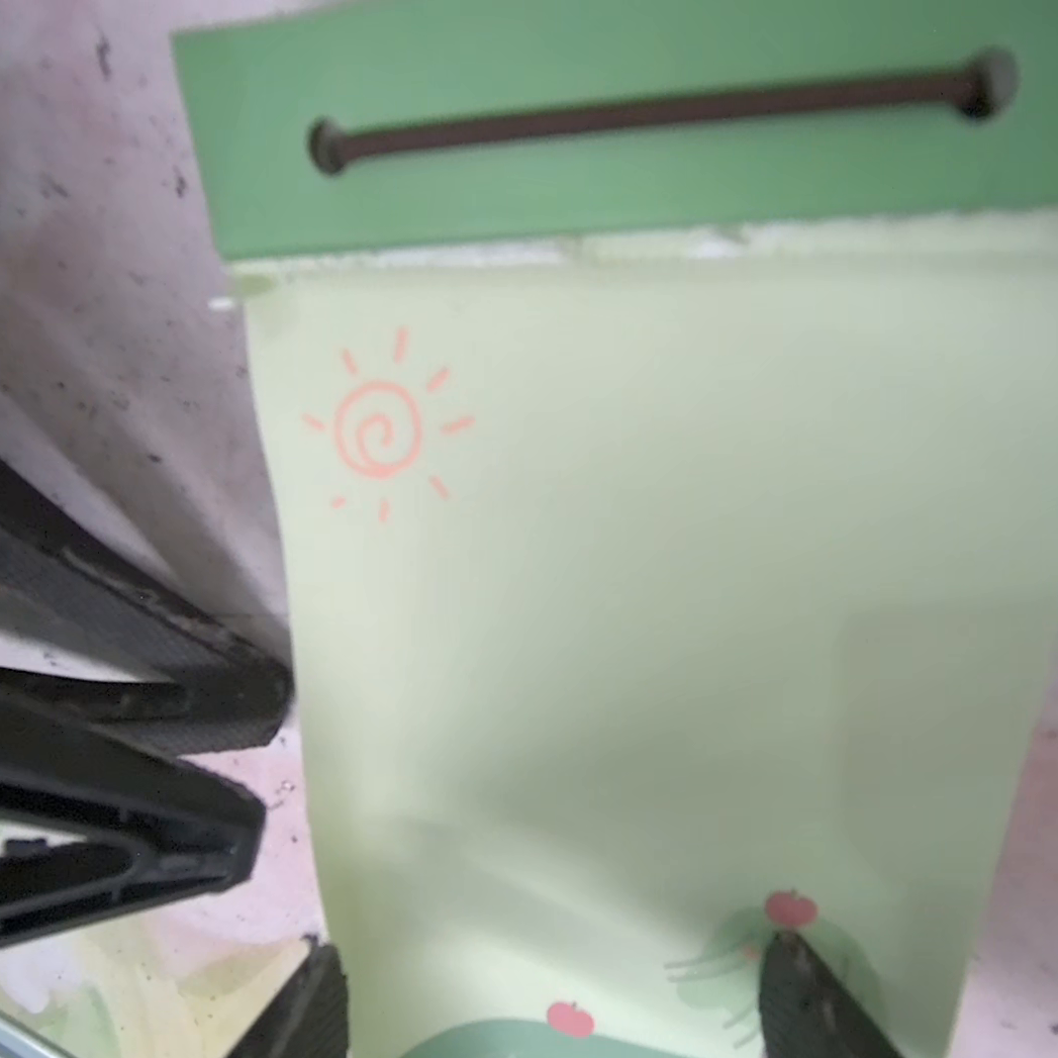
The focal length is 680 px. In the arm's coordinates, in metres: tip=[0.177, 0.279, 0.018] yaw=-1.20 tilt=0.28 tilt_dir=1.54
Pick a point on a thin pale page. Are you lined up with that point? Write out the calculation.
Thin pale page: pixel (688, 507)
Going straight down, the gripper lands at: (562, 945)
Gap right in the image: about 0.013 m
Gap up in the image: about 0.064 m
Image right, in the arm's axes = (cos(yaw), sin(yaw)) = (cos(-1.20), sin(-1.20)) = (0.362, -0.932)
Image up, in the arm's axes = (-sin(yaw), cos(yaw)) = (0.932, 0.362)
Move = gap right * image right + gap up * image up = 0.013 * (0.362, -0.932) + 0.064 * (0.932, 0.362) = (0.064, 0.011) m
New position = tip + move = (0.177, 0.279) + (0.064, 0.011) = (0.241, 0.290) m
Length of the move = sqrt(0.064^2 + 0.011^2) = 0.065 m
Lined up (within 0.02 m)? 0.065 >= 0.02, so no
